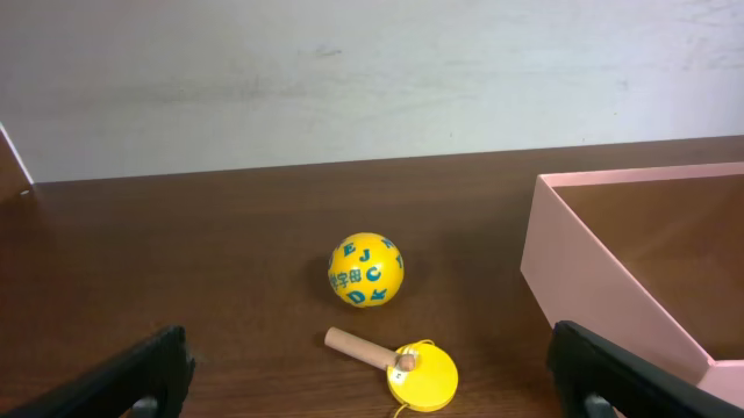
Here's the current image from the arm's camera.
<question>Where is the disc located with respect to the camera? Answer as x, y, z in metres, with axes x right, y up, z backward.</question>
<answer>(0.035, -0.121, -0.256)</answer>
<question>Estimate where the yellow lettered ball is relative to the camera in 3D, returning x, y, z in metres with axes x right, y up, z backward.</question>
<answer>(-0.007, -0.045, -0.321)</answer>
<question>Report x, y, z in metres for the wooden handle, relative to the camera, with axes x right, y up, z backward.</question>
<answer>(-0.018, -0.102, -0.285)</answer>
